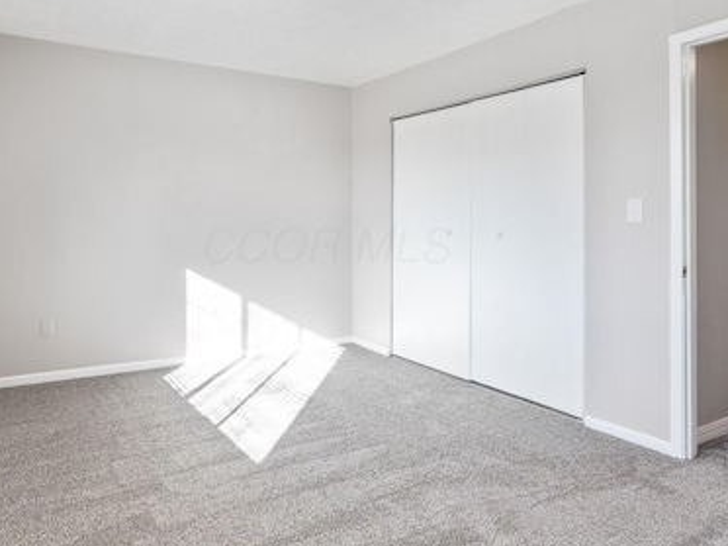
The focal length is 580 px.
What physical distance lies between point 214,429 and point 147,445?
0.38 meters

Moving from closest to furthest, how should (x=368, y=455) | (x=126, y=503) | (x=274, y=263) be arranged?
(x=126, y=503) → (x=368, y=455) → (x=274, y=263)

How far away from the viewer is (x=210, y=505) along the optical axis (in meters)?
2.44

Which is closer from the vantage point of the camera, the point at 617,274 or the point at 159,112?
the point at 617,274

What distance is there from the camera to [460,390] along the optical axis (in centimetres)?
422

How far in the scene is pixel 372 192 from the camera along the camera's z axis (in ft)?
17.5

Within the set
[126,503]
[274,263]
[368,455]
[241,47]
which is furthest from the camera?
[274,263]

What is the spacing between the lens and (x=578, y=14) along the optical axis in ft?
11.2

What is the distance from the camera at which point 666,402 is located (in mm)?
3131

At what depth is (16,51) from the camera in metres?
3.85

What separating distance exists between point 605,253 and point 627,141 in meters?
0.62

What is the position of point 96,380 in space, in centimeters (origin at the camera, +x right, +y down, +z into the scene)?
(-198, 79, 422)

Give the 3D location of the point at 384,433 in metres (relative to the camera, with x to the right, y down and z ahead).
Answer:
(0.11, 0.90, 3.34)

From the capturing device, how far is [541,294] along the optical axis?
3843mm

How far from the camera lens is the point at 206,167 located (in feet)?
15.4

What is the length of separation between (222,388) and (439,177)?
7.52 feet

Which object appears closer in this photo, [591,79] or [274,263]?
[591,79]

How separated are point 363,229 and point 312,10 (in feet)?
7.73

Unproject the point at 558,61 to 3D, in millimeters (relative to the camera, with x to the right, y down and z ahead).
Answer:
(1176, -1293, 3566)

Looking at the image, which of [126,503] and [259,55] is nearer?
[126,503]

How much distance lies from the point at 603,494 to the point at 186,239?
3411mm

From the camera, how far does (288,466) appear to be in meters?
2.85

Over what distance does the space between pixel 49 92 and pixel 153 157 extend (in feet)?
2.79
